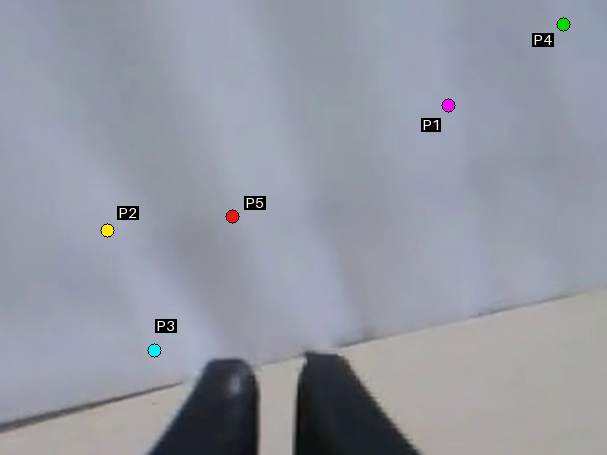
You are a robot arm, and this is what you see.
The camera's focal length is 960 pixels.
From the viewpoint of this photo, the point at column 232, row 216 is 70 centimeters away.
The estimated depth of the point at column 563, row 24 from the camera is 69 centimeters.
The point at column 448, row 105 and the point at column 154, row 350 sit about 28 centimeters from each other.
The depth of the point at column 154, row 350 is 73 centimeters.
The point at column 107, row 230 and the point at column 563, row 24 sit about 35 centimeters from each other.
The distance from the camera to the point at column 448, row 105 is 69 centimeters.
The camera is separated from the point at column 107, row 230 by 69 centimeters.
